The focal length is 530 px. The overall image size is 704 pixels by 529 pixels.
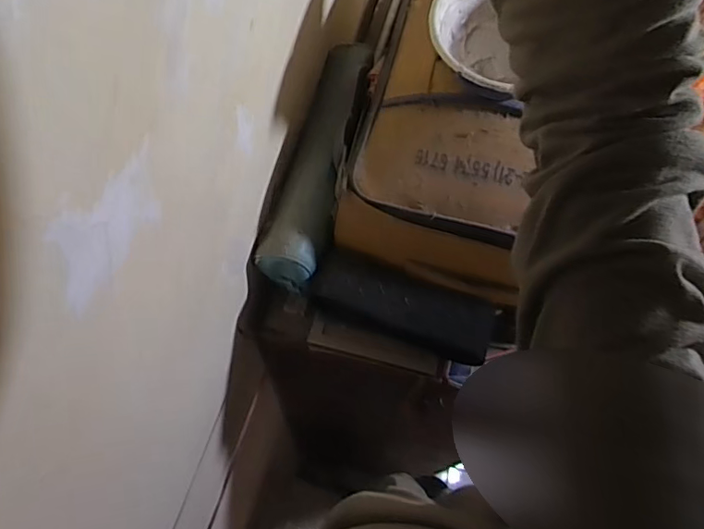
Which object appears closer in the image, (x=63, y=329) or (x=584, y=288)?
(x=584, y=288)

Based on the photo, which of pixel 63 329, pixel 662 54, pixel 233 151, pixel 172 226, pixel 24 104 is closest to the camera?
pixel 662 54

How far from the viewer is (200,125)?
49.3 centimetres

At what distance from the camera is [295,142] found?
823mm

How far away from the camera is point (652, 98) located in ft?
0.689

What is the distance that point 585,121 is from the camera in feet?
0.736

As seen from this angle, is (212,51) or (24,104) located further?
(212,51)

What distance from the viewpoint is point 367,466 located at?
70.73 inches

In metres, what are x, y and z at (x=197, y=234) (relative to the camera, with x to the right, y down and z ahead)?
(-0.163, -0.032, 0.557)

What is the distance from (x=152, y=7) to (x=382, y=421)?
1500mm

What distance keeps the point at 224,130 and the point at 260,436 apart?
36.59 inches

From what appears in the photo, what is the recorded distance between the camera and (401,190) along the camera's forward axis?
0.703 meters

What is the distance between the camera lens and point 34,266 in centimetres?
32.1

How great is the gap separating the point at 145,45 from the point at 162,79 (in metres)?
0.036

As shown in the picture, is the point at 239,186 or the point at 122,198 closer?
the point at 122,198

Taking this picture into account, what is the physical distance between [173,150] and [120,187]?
0.079m

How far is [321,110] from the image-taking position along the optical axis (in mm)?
848

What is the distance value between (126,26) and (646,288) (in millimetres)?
342

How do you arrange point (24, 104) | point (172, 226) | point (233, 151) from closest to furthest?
point (24, 104), point (172, 226), point (233, 151)

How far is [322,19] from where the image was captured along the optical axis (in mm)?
819

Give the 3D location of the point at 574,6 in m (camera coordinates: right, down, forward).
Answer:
(0.085, -0.099, 0.203)

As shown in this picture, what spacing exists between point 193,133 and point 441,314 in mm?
428

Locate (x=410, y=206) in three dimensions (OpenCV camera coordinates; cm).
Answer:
(7.7, -7.6, 69.5)
